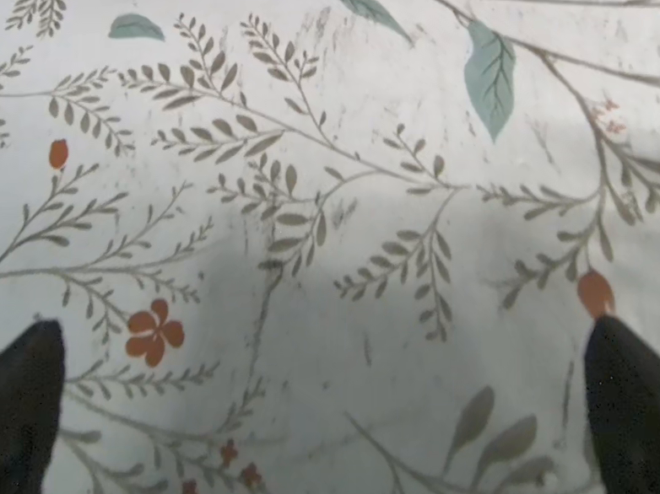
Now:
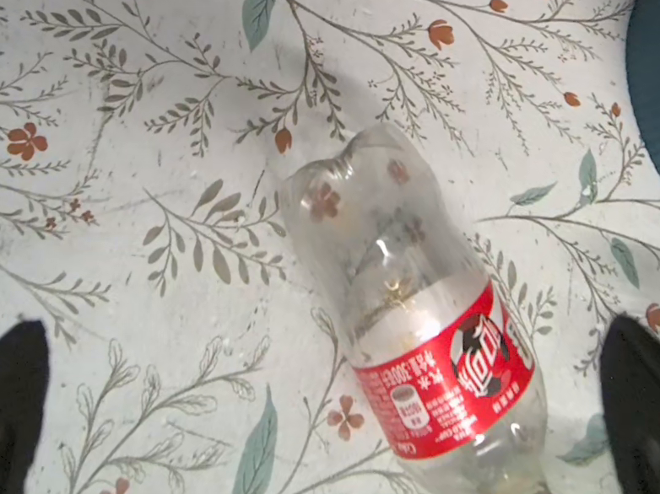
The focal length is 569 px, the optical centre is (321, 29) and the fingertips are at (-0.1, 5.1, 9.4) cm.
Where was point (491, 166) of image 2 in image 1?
out of view
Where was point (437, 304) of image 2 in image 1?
out of view
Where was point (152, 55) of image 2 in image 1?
[335, 168]
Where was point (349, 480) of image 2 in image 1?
out of view
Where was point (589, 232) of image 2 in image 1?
out of view
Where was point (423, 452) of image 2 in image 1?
out of view
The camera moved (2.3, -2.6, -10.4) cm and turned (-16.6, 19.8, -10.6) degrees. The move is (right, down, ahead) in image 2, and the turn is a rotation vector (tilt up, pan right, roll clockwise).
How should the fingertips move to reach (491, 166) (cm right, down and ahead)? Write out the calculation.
In image 1: out of view, so can't triangulate
Depth by eye: about 28.4 cm
Right of the camera: about 8.5 cm
Down from the camera: about 6.4 cm
From the fingertips = (right, down, depth) - fingertips = (8.5, 6.4, 28.4) - (-0.1, 5.1, 9.4) = (8.6, 1.3, 19.0) cm
If I closed now, would that point be between the fingertips? no
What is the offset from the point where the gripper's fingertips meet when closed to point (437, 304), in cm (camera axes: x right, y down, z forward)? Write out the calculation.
In image 1: out of view, so can't triangulate
Depth by eye: about 19.6 cm
Right of the camera: about 4.0 cm
Down from the camera: about 8.9 cm
From the fingertips = (right, down, depth) - fingertips = (4.0, 8.9, 19.6) - (-0.1, 5.1, 9.4) = (4.1, 3.8, 10.2) cm
If I closed now, would that point be between the fingertips? no
